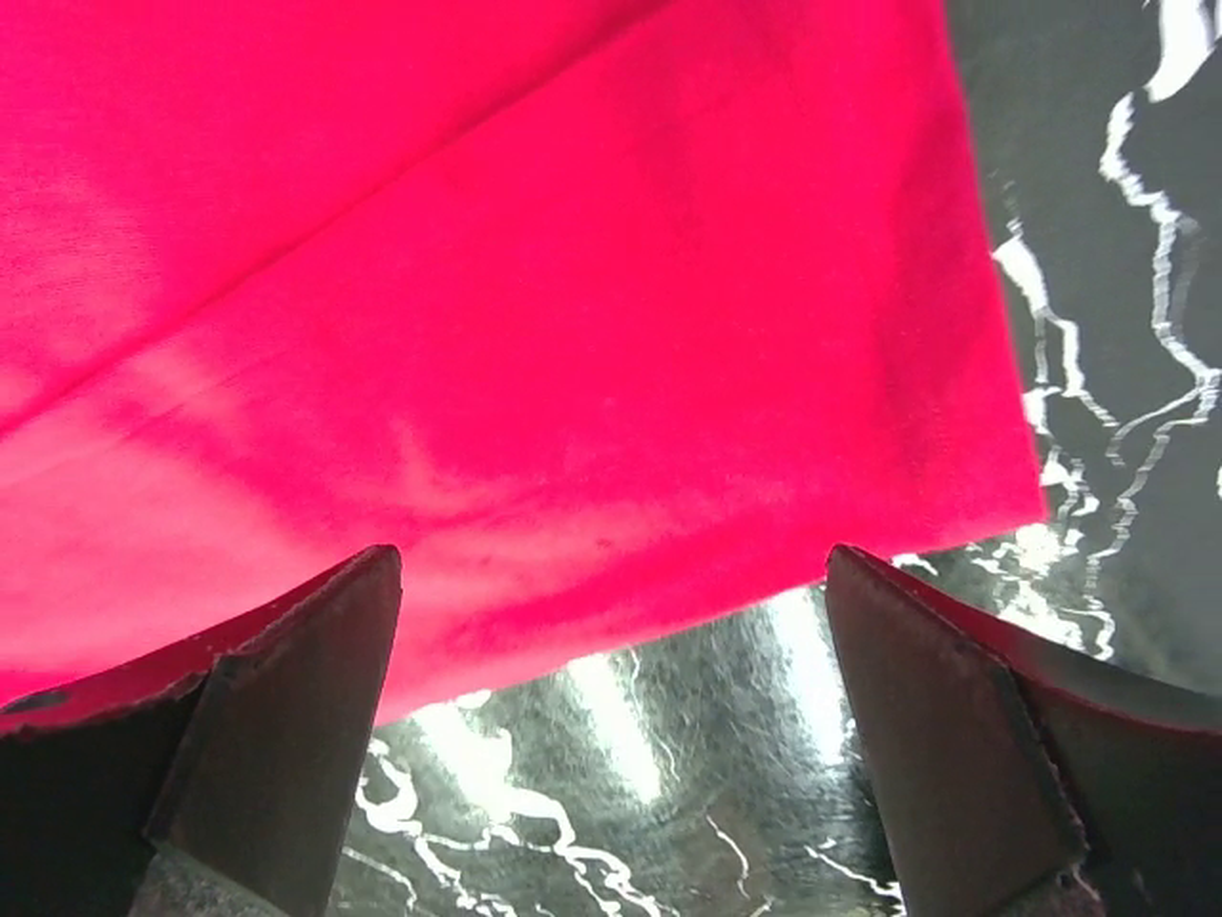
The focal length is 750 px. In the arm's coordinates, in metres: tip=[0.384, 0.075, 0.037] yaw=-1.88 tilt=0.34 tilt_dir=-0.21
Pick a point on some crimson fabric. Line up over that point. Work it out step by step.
Crimson fabric: pixel (596, 304)
Where the gripper would land: (614, 497)
Gap right in the picture ≈ -0.003 m
Gap up in the picture ≈ 0.045 m
Picture right, in the arm's axes = (cos(yaw), sin(yaw)) = (cos(-1.88), sin(-1.88)) = (-0.304, -0.953)
Picture up, in the arm's axes = (-sin(yaw), cos(yaw)) = (0.953, -0.304)
Move = gap right * picture right + gap up * picture up = -0.003 * (-0.304, -0.953) + 0.045 * (0.953, -0.304) = (0.044, -0.011) m
New position = tip + move = (0.384, 0.075) + (0.044, -0.011) = (0.428, 0.064) m
Distance to move = sqrt(0.044^2 + (-0.011)^2) = 0.045 m
Lined up before the move (within 0.02 m)? 0.045 >= 0.02, so no
